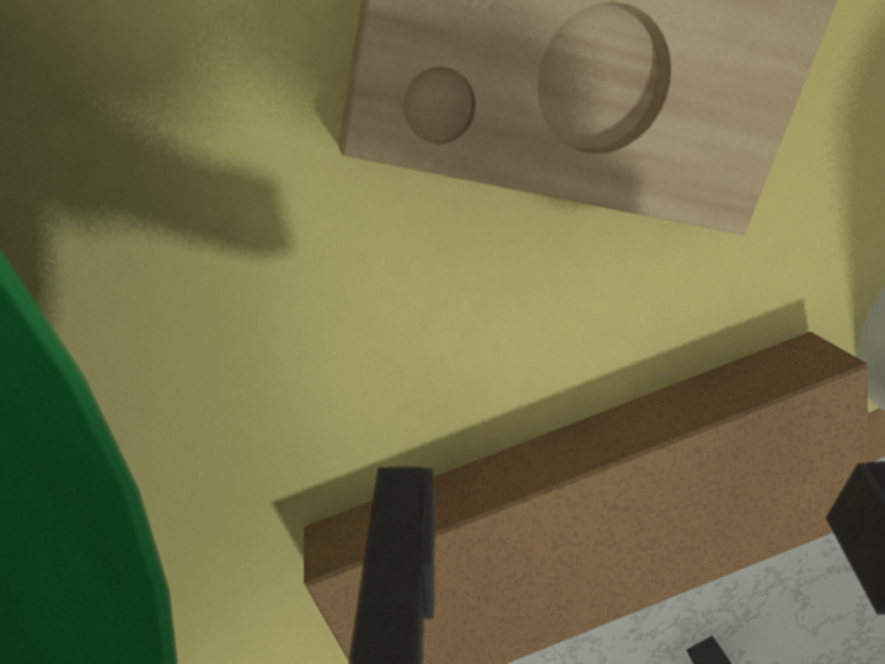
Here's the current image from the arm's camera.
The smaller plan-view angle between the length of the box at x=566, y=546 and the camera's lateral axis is 18 deg.
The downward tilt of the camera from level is 64 deg.
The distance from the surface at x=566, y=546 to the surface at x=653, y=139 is 10.0cm.
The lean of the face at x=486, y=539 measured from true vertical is 90 deg.
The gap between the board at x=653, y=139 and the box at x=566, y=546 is 4.2cm.
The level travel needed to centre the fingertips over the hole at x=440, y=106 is 5.8cm.
